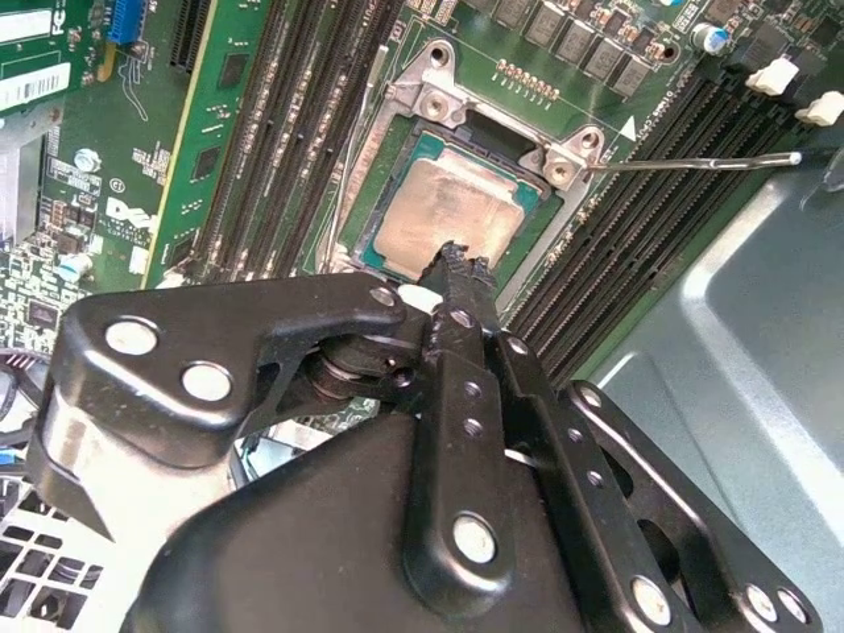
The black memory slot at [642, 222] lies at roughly 187 mm from the camera.
